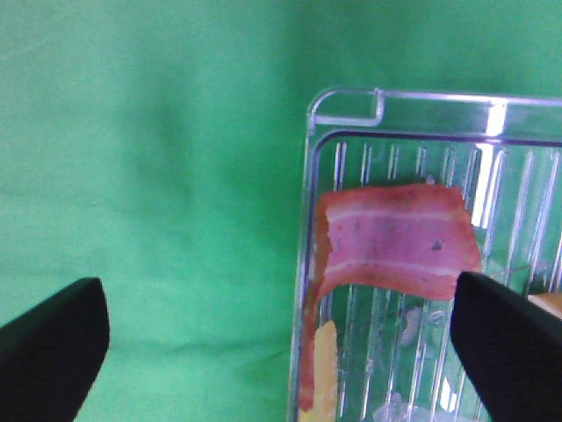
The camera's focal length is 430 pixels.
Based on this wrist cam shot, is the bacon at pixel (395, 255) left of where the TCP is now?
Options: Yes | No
No
